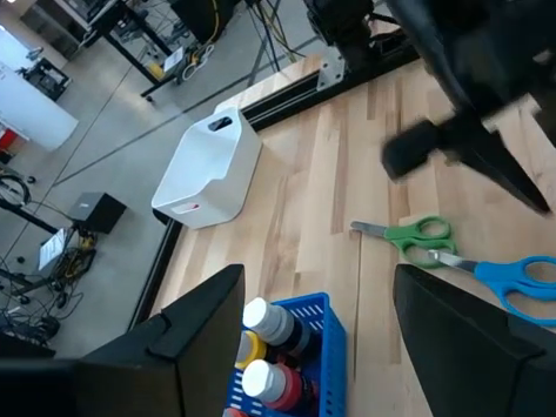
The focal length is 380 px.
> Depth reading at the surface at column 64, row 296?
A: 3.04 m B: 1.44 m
A
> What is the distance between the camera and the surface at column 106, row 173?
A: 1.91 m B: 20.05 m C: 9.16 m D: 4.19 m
D
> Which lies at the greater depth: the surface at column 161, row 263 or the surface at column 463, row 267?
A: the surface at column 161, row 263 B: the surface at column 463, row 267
A
